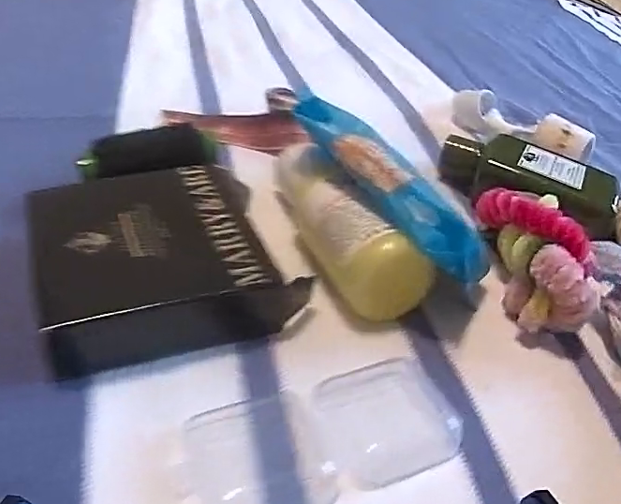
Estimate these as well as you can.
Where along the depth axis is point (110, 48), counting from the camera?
approx. 361 millimetres
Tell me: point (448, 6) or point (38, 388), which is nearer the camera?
point (38, 388)
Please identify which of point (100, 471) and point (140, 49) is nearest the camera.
point (100, 471)
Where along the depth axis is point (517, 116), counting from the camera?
approx. 337 millimetres
